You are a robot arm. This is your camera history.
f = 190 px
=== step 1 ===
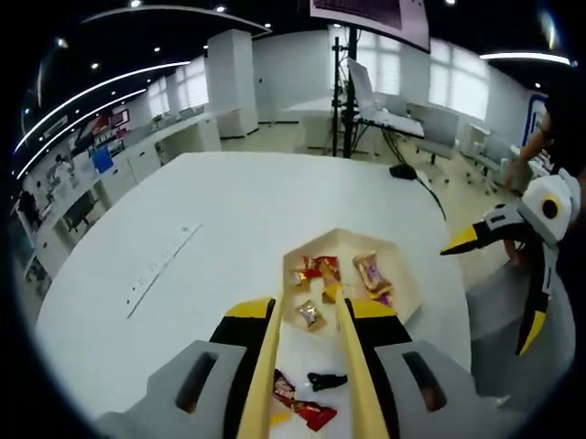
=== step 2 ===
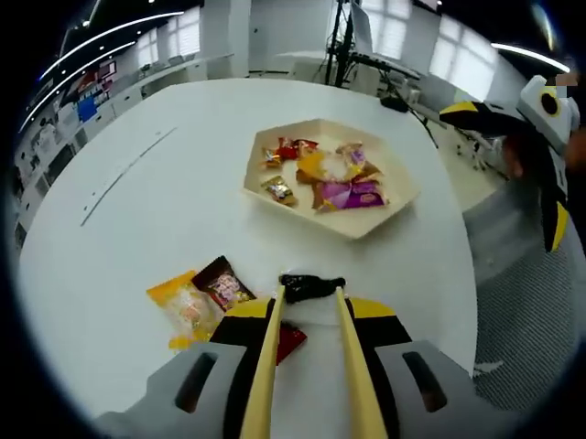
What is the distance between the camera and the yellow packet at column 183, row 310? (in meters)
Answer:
0.114 m
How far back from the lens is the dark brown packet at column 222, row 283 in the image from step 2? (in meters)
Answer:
0.138 m
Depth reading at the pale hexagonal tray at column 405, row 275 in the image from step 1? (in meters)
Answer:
0.269 m
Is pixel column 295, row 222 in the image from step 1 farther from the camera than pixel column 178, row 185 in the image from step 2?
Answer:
yep
